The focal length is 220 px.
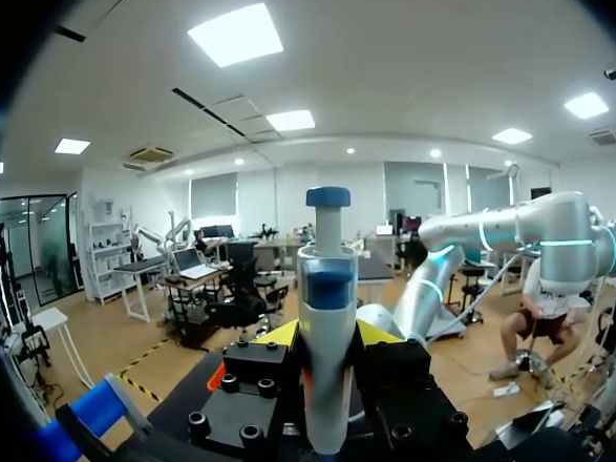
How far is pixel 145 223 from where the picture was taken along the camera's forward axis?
4.299m

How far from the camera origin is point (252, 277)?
1.983 meters

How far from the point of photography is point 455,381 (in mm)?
1125

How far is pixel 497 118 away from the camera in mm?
1941

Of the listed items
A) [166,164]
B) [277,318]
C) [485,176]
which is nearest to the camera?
[277,318]

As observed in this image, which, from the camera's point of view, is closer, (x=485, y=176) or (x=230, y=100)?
(x=230, y=100)

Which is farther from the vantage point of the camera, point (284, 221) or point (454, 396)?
point (284, 221)

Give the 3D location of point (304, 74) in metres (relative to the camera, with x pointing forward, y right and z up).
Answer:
(1.766, -0.062, 1.516)

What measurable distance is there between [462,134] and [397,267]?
319.9cm

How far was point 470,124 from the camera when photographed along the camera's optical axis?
2427 mm

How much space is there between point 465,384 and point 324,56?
113.81 inches

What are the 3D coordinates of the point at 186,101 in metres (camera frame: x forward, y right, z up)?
(1.911, -1.385, 1.451)

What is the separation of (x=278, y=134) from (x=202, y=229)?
3.497 meters

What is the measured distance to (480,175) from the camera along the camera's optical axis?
4532 mm

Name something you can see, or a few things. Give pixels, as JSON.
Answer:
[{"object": "pipette", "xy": [325, 357]}]

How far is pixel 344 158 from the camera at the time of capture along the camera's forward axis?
15.675 ft

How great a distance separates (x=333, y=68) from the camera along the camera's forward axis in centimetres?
167.6

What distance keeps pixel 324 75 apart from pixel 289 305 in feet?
9.644
